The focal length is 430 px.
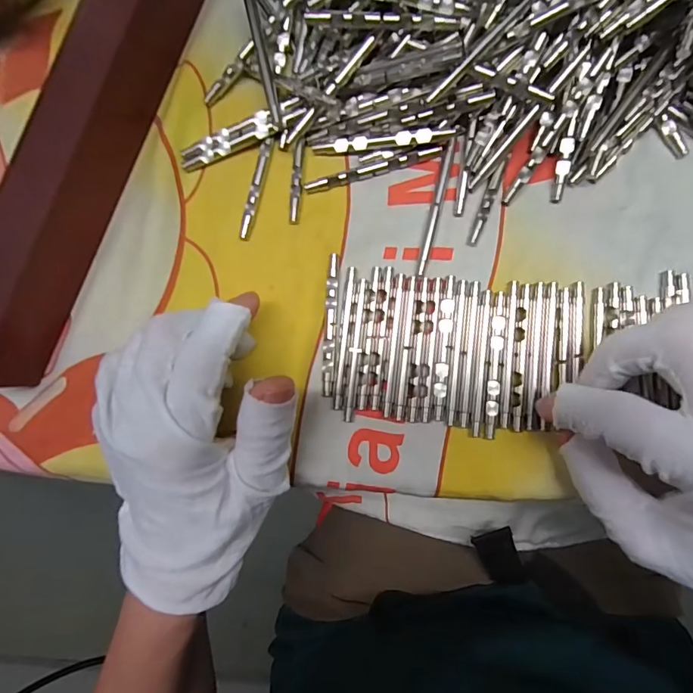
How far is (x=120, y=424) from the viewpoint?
16.3cm

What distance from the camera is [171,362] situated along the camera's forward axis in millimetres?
165

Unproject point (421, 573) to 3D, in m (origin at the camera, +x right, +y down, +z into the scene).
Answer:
(0.057, 0.175, 0.326)

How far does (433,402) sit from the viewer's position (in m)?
0.201

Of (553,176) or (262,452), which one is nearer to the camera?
(262,452)

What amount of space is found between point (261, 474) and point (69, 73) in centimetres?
19.0

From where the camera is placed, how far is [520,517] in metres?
0.280

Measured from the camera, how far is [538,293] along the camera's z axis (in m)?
0.198

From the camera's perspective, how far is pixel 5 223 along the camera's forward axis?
0.596 ft

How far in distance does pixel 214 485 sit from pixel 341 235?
0.418 feet

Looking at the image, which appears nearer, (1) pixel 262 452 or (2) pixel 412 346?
(1) pixel 262 452

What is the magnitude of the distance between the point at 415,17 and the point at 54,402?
247 mm

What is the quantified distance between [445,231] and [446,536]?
0.685 feet

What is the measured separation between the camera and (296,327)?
0.207 metres

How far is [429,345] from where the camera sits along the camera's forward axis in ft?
0.662

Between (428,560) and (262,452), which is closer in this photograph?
(262,452)

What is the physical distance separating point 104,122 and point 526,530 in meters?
0.334

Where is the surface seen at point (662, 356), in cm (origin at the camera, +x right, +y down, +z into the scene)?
(10.8, 0.4, 14.6)

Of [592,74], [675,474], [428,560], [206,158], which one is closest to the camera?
[675,474]

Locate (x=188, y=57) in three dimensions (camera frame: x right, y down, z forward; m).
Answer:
(-0.080, -0.146, 0.215)

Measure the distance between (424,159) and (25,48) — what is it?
8.67 inches

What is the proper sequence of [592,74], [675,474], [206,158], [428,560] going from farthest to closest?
[428,560] > [206,158] > [592,74] > [675,474]

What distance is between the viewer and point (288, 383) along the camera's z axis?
0.162 metres
